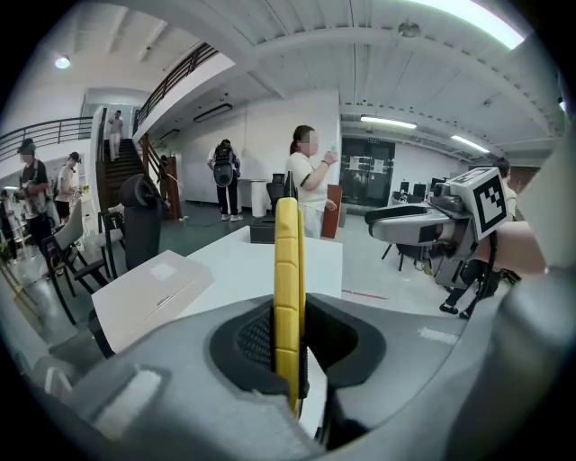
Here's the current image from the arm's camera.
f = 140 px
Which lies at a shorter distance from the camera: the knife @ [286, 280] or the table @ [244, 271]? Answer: The knife sits closer.
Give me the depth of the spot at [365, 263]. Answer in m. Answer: The depth is 1.767 m.
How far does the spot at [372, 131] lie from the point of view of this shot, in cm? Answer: 297.4 cm from the camera.
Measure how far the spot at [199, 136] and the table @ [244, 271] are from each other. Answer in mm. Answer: approx 4435 mm
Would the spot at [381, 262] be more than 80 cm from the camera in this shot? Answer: yes
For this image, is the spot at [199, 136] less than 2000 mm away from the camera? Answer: no
